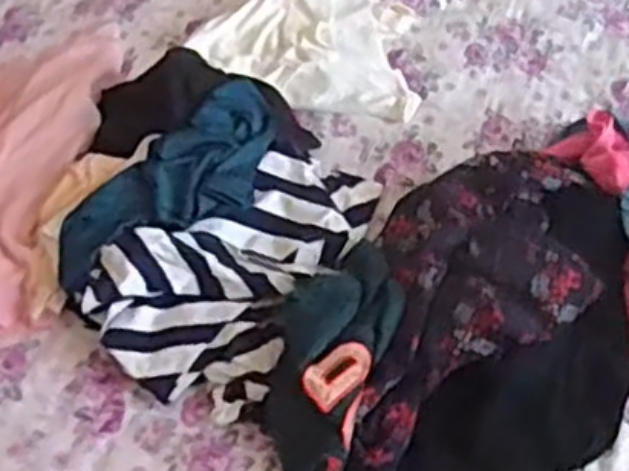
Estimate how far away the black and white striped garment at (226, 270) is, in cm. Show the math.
Edge pixels: (313, 159), (162, 401)
Real size ≈ 30.7 cm
Size in pixels = sqrt((313 - 162)^2 + (401 - 159)^2) = 285 px
Focal length ≈ 960 px
Distance = focal length * real size / size in pixels = 960 * 30.7 / 285 = 103.4 cm
